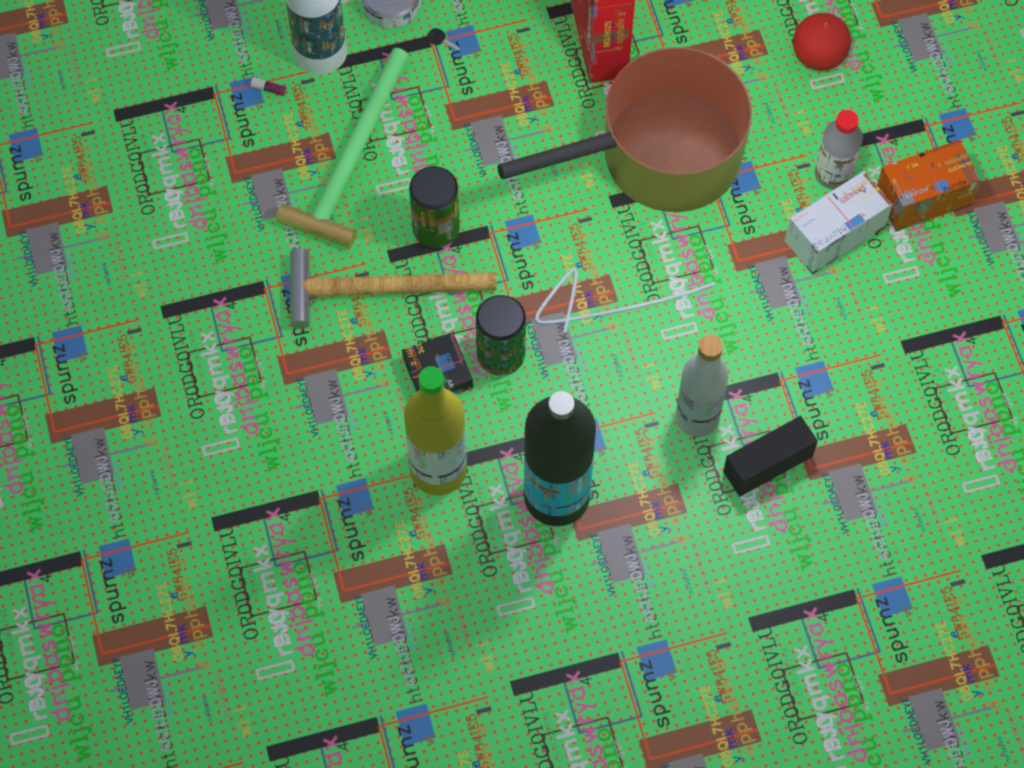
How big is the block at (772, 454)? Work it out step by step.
Physical span ≈ 12.5 cm
Edges: (728, 479), (812, 432)
Span in pixels = √((812 − 728)² + (479 − 432)²) = 96 px
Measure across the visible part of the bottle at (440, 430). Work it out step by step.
Physical span ≈ 7.4 cm
Edges: (406, 432), (464, 429)
Span in pixels = √((464 − 406)² + (432 − 429)²) = 58 px
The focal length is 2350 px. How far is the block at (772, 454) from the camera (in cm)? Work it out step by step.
Distance = focal length × physical span ÷ span in pixels = 2350 × 12.5 ÷ 96 = 306.0 cm
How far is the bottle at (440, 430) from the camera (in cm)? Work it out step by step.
Distance = focal length × physical span ÷ span in pixels = 2350 × 7.4 ÷ 58 = 299.8 cm
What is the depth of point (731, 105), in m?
3.292
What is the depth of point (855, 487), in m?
3.106
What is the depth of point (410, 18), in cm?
338.1
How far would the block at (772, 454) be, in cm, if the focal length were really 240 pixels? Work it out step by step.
Distance = focal length × physical span ÷ span in pixels = 240 × 12.5 ÷ 96 = 31.2 cm
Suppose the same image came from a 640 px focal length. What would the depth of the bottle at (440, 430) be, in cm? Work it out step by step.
Distance = focal length × physical span ÷ span in pixels = 640 × 7.4 ÷ 58 = 81.7 cm
